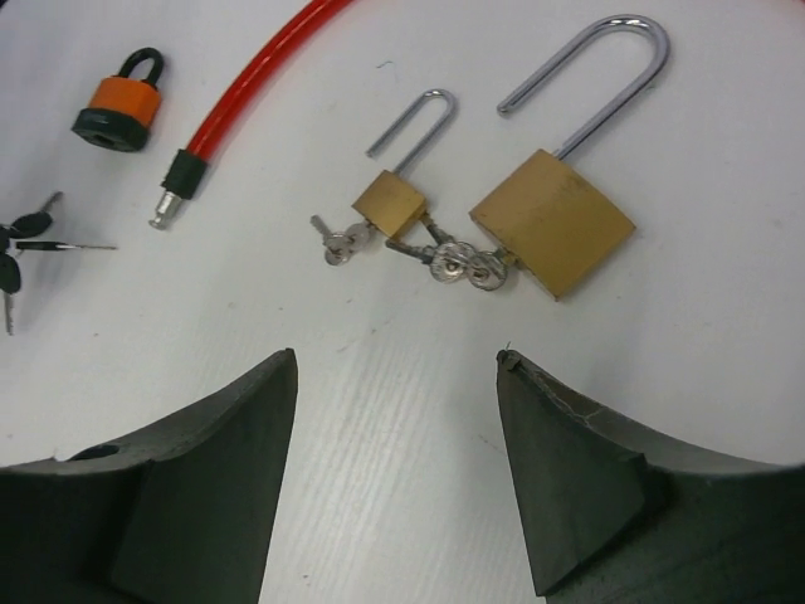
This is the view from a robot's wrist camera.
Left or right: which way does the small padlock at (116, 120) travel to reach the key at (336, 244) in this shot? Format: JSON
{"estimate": "right"}
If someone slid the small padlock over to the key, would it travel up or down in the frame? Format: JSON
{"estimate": "down"}
